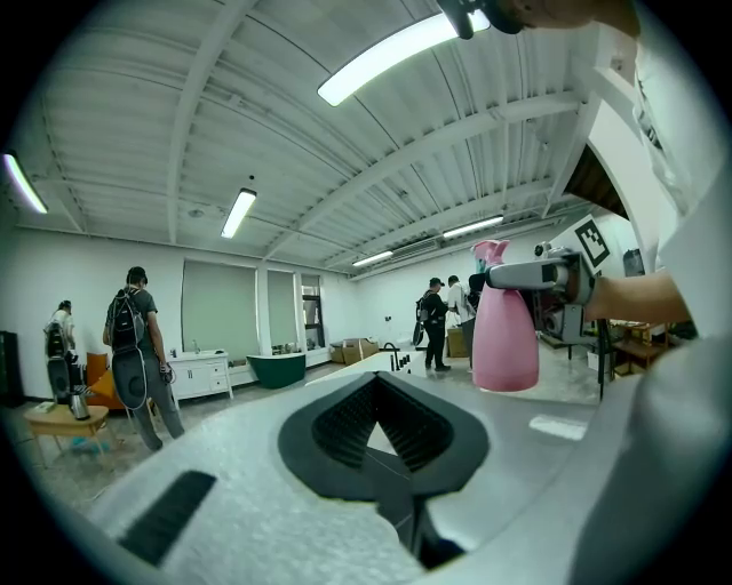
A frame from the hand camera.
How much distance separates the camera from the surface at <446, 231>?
3.27 m
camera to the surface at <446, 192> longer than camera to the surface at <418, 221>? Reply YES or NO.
NO
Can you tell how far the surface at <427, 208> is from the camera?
2.95 m
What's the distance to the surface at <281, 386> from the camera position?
2.81 m
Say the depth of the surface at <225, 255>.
3.07 m
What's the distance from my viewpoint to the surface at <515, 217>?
3.28 m
